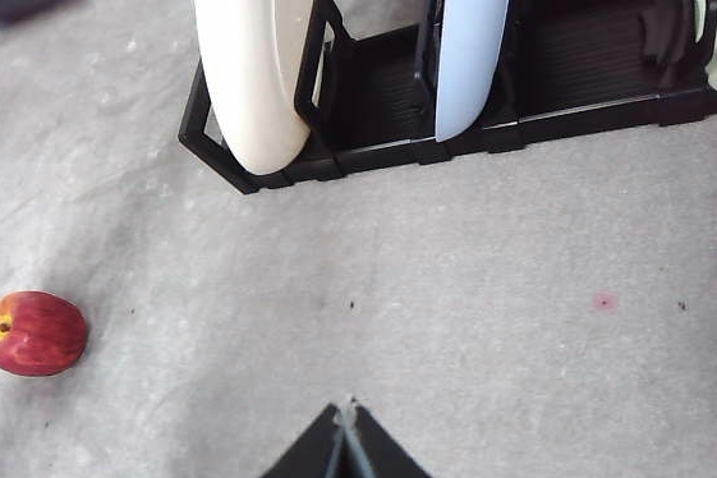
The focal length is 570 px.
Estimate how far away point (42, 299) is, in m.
0.484
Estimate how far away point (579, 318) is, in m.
0.325
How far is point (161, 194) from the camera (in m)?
0.539
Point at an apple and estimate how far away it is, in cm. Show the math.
Pixel: (36, 329)
Opposite edges: (37, 292), (37, 375)
Size in the image = 375 − 292 = 83 px
Real size ≈ 6.9 cm
Distance = focal length × real size ÷ size in the image = 570 × 6.9 ÷ 83 = 47.4 cm
